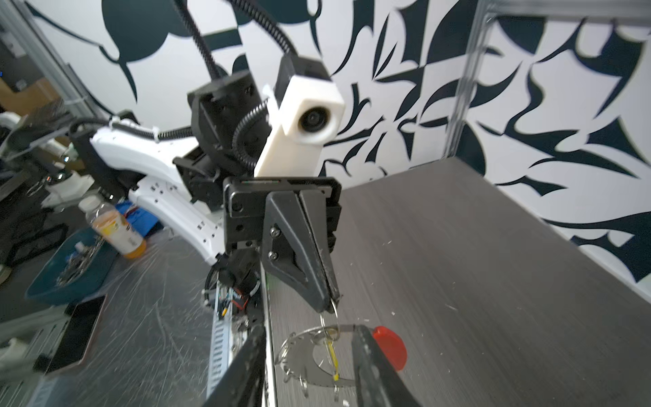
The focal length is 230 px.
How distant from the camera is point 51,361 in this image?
504mm

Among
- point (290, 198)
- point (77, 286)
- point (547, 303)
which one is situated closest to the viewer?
point (290, 198)

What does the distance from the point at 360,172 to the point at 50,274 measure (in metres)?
0.98

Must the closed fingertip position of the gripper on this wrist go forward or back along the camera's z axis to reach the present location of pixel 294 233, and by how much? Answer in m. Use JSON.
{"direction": "forward", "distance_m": 0.055}

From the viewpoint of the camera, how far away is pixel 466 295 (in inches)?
18.91

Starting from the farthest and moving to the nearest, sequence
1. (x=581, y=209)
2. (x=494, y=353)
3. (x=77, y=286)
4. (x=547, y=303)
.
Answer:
1. (x=77, y=286)
2. (x=581, y=209)
3. (x=547, y=303)
4. (x=494, y=353)

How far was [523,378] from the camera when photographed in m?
0.38

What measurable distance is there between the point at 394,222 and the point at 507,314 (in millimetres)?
294

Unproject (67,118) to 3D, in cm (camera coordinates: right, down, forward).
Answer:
(-62.3, -21.1, 58.5)

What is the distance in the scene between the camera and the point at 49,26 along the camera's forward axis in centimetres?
45.2

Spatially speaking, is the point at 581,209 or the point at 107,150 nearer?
the point at 107,150

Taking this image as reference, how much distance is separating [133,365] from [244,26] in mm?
733

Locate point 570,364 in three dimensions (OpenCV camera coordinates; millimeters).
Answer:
(435, 246, 380)

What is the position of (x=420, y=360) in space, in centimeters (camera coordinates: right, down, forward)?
(20.1, 26.3, 41.3)

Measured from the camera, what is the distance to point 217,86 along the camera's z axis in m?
0.20

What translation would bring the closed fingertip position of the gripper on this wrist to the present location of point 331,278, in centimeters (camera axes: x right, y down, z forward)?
(1.4, -0.9, 4.4)

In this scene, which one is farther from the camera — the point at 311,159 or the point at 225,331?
the point at 225,331

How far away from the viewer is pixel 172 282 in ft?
2.02

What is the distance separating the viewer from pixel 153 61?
520 mm

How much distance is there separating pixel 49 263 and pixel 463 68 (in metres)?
1.33

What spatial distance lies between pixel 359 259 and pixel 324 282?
1.534ft

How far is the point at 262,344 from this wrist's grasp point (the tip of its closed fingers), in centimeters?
1.8

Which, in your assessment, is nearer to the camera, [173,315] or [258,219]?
[258,219]

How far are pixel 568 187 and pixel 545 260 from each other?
6.95 inches

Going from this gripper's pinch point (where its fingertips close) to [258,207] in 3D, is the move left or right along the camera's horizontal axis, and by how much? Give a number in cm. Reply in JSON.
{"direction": "left", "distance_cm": 3.8}

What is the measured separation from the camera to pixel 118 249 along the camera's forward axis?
66.7 cm

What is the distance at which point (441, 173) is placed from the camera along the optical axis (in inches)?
30.02
